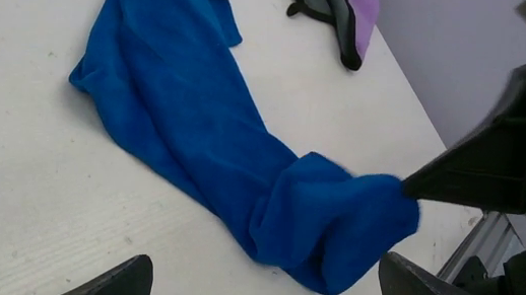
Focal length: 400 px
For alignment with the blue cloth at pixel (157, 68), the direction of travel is left.
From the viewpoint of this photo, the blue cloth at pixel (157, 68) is 0.352 meters away.
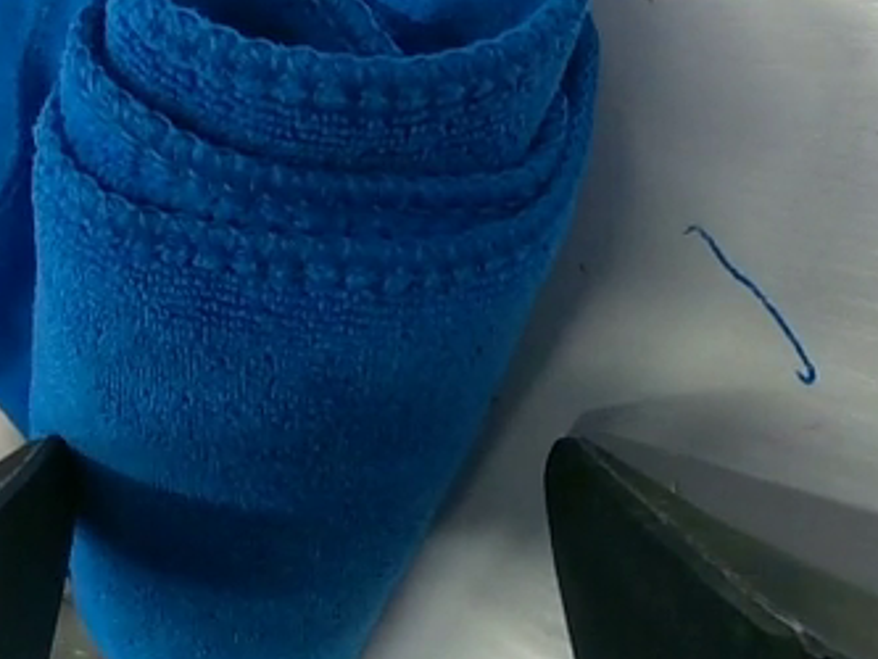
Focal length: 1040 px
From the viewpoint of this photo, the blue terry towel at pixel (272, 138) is 0.096 meters away.
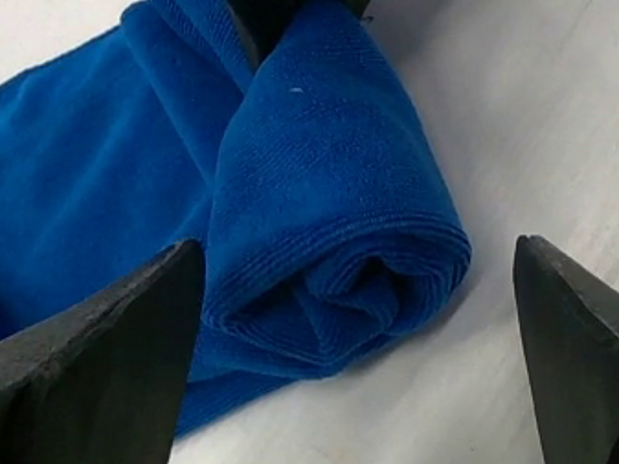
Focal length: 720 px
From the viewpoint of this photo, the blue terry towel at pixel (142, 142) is 0.234 meters away.
